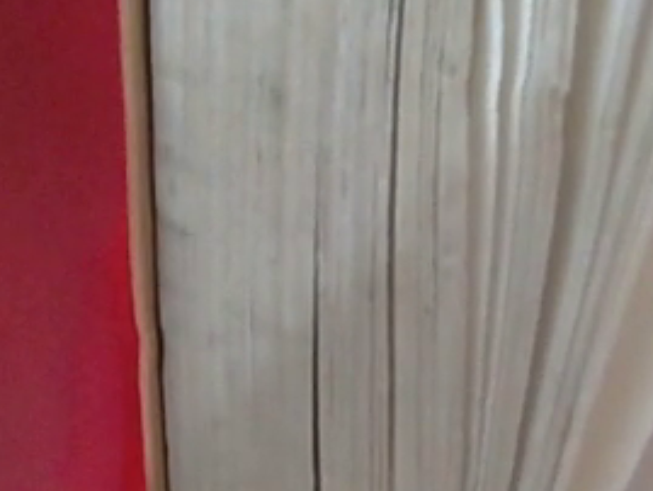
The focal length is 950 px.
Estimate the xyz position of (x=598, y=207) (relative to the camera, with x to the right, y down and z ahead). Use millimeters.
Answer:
(16, -2, 56)

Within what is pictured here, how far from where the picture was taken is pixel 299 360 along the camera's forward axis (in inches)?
2.18

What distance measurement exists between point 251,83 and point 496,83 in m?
0.01

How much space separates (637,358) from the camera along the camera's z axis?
0.188 ft

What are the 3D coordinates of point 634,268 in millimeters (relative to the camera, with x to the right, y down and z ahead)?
(18, 1, 57)

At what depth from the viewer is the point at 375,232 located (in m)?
0.06

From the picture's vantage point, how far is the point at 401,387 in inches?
2.18

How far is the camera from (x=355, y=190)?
55mm

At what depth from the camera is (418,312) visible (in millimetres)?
55

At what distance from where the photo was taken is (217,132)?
0.06 metres

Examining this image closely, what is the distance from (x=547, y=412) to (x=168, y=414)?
0.02 m

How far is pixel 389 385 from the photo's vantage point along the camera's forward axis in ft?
0.18

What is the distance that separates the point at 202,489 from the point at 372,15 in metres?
0.03

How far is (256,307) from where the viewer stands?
0.06 metres

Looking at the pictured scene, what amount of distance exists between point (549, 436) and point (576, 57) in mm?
22

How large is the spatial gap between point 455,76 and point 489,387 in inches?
0.71

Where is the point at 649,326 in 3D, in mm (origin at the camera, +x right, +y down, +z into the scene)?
(20, 5, 57)
